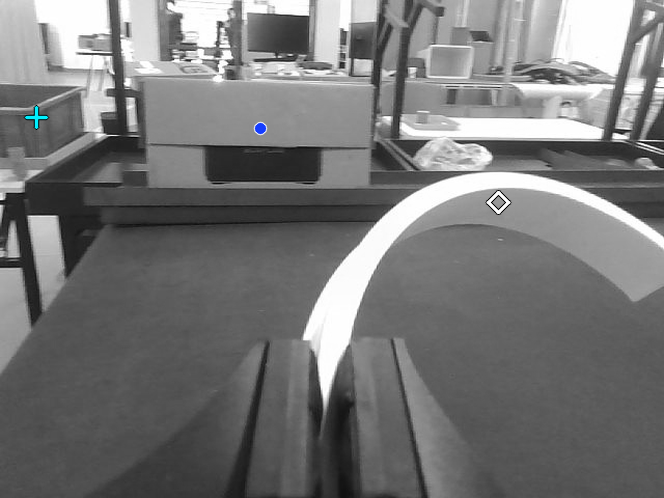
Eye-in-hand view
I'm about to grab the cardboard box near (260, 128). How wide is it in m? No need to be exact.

0.21 metres

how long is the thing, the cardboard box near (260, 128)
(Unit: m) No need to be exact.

0.46 metres

